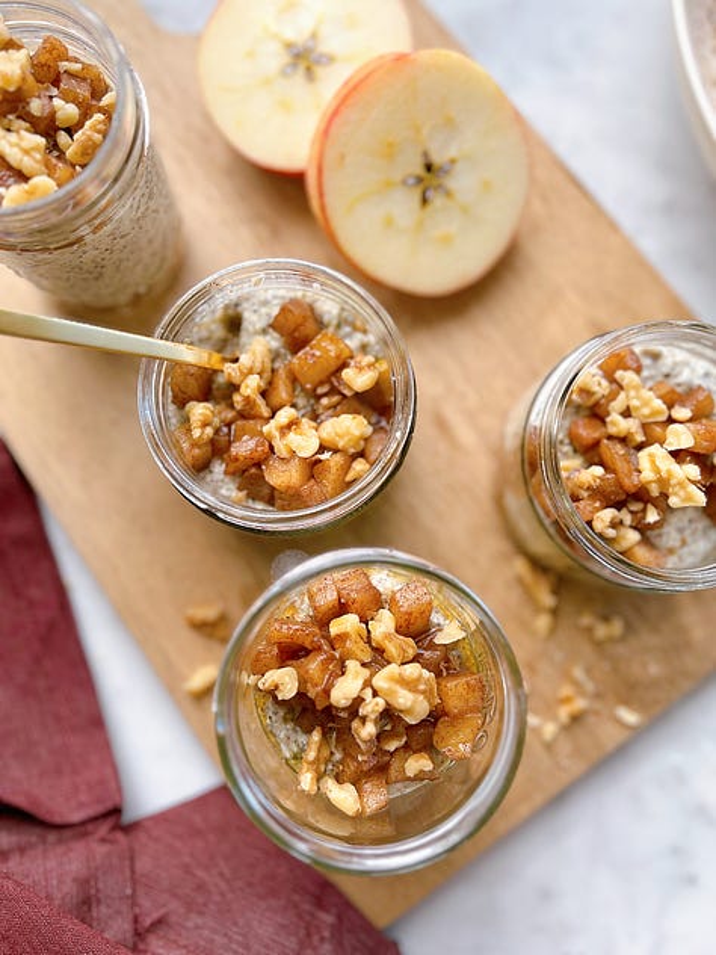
Give me a length estimate for the chopped walnut half near (313, 762). I need it in cm. Answer in JSON. -> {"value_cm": 1.8}
Ignore everything else; how wide is the glass mason jar near (410, 801) in cm? Answer in JSON. -> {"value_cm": 8.2}
Give me the width of the apple half with seeds near (420, 171), please. I need it in cm. Answer in JSON. -> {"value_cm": 7.1}
